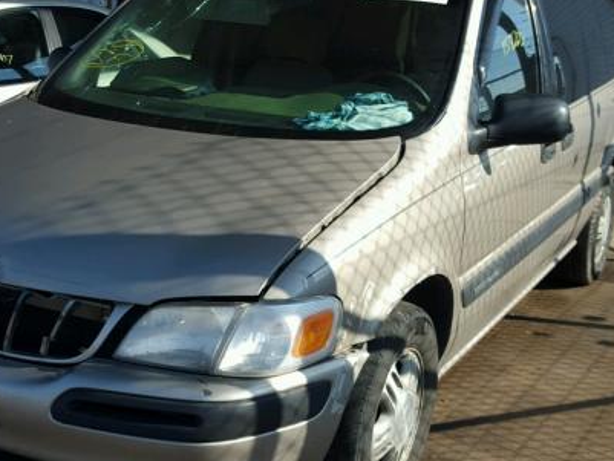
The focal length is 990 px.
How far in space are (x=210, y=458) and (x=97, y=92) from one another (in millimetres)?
1942

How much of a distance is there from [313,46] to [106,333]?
177cm

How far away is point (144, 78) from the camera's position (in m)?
4.10

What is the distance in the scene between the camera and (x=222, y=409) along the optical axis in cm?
261

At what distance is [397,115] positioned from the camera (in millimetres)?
3646

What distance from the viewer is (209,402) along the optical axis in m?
2.61

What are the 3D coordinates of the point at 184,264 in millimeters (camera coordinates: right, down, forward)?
(-344, 95, 2749)

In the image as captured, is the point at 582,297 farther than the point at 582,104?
Yes

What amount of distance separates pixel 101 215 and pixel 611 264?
192 inches

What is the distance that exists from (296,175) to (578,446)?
1.81m

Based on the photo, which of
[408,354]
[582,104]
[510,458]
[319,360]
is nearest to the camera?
[319,360]

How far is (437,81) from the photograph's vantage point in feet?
12.3

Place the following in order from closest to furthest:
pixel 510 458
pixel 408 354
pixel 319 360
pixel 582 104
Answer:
1. pixel 319 360
2. pixel 408 354
3. pixel 510 458
4. pixel 582 104

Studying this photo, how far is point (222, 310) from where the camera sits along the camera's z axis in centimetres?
269

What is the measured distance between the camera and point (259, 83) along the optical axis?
13.0ft

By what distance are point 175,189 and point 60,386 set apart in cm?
76

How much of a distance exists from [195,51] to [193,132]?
2.50ft

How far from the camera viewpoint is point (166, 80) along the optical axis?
4.06 meters

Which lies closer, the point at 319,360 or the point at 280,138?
the point at 319,360

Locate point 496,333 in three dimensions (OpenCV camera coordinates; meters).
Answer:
(1.02, 0.55, 5.39)

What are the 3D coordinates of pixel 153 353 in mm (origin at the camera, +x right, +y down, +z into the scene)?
(-419, 336, 2676)

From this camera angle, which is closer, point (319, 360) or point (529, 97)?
point (319, 360)

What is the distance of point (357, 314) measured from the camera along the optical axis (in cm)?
294
